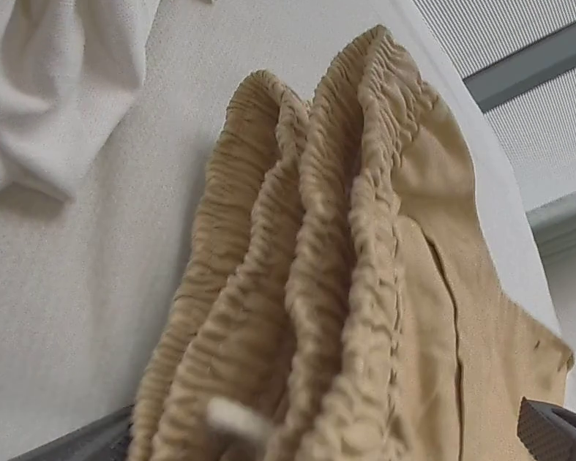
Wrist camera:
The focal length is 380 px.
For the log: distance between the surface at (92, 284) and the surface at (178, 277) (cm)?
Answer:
2.4 centimetres.
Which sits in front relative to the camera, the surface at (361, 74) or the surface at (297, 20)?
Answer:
The surface at (361, 74).
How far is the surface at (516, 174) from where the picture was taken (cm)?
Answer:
143.6 centimetres.
